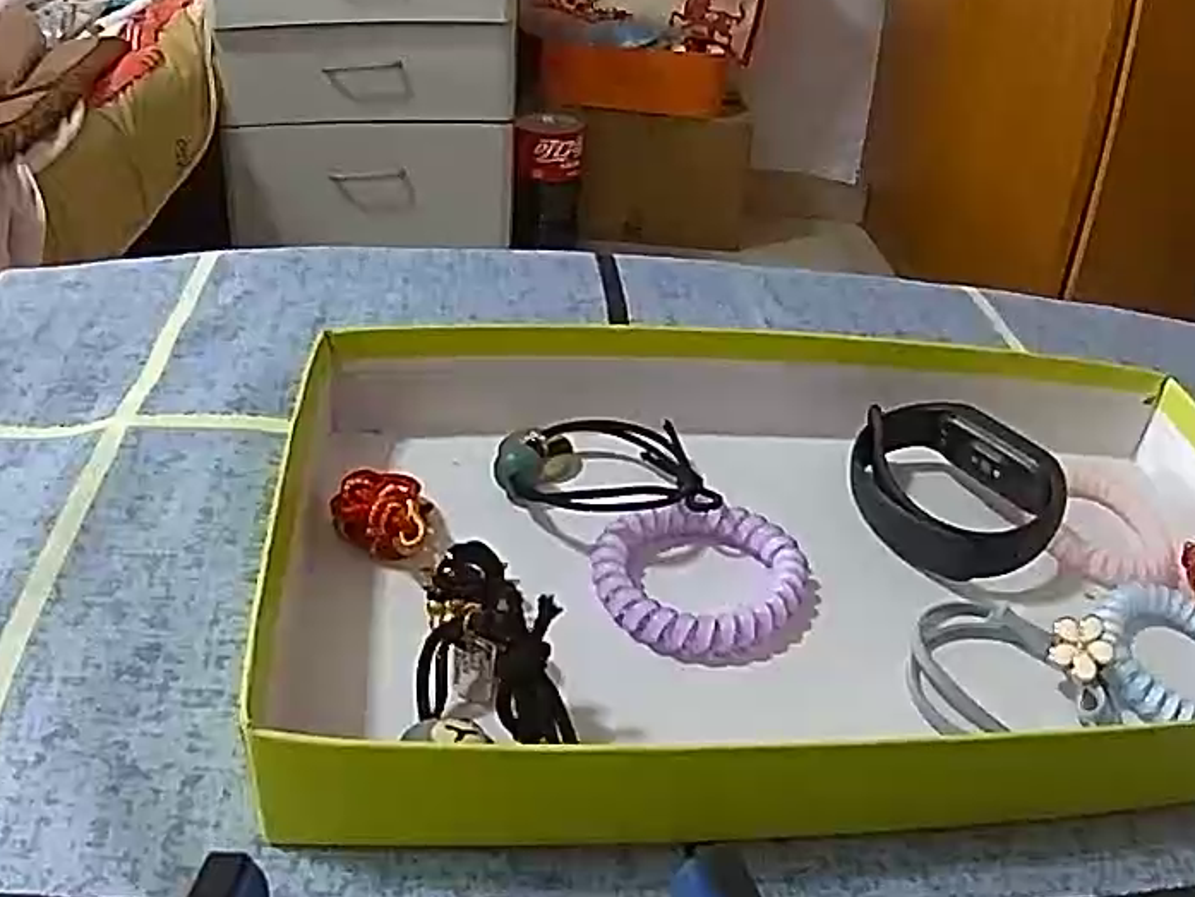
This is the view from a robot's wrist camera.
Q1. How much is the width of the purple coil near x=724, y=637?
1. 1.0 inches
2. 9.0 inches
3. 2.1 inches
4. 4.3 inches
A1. 3. 2.1 inches

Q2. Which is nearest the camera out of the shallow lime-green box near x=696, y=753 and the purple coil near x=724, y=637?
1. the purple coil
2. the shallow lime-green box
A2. 2. the shallow lime-green box

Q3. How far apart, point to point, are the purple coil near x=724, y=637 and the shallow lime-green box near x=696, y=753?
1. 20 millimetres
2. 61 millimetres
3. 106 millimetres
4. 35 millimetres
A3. 2. 61 millimetres

